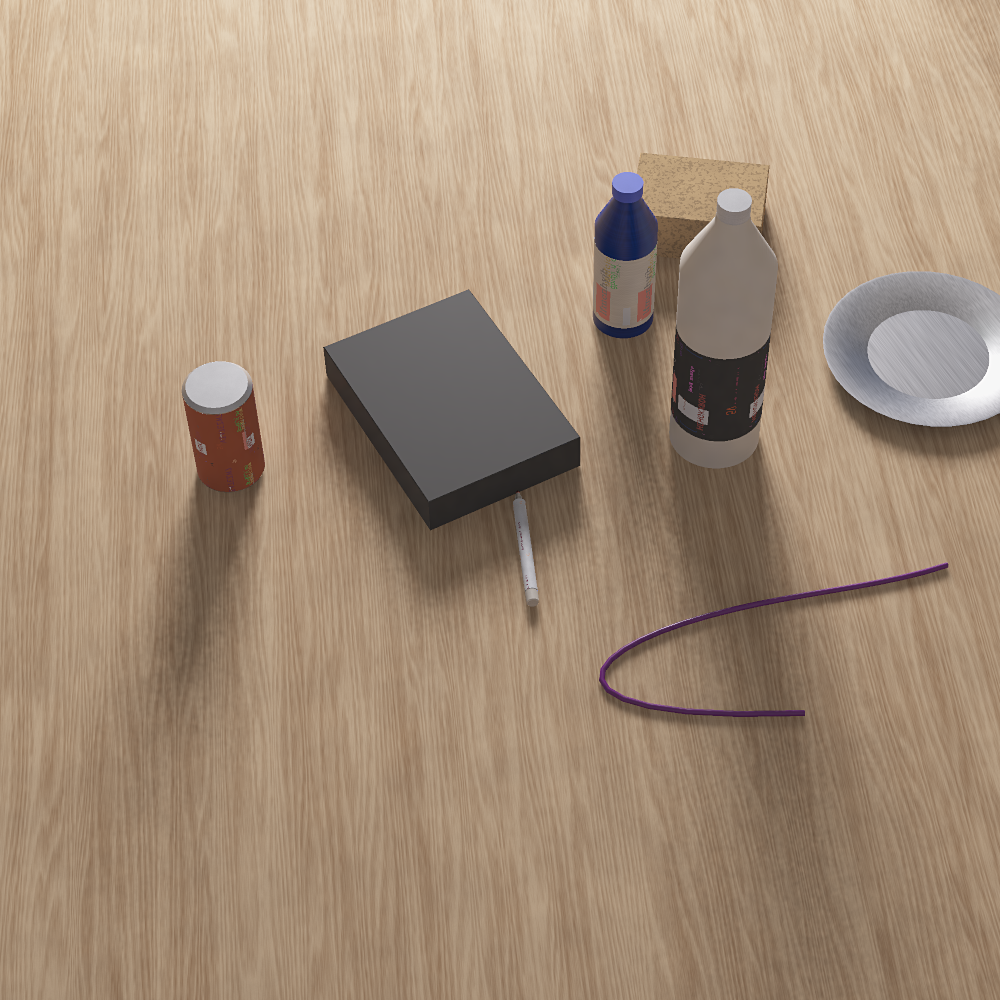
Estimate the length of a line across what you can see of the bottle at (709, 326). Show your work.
Real size ≈ 8.5 cm
Edges: (676, 323), (770, 332)
Size in the image = √((770 − 676)² + (332 − 323)²) = 94 px
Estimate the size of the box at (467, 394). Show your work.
Real size ≈ 17.1 cm
Edges: (379, 454), (521, 359)
Size in the image = √((521 − 379)² + (454 − 359)²) = 171 px
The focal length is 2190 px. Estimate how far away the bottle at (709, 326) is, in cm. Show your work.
Distance = focal length × real size / size in the image = 2190 × 8.5 / 94 = 198.0 cm
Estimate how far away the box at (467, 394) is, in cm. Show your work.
Distance = focal length × real size / size in the image = 2190 × 17.1 / 171 = 219.0 cm
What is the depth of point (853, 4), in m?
2.57
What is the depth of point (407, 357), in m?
2.16
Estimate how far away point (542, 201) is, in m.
2.37
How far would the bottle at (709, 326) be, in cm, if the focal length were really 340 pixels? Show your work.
Distance = focal length × real size / size in the image = 340 × 8.5 / 94 = 30.7 cm
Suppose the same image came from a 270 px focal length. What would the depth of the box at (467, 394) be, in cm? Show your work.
Distance = focal length × real size / size in the image = 270 × 17.1 / 171 = 27.0 cm
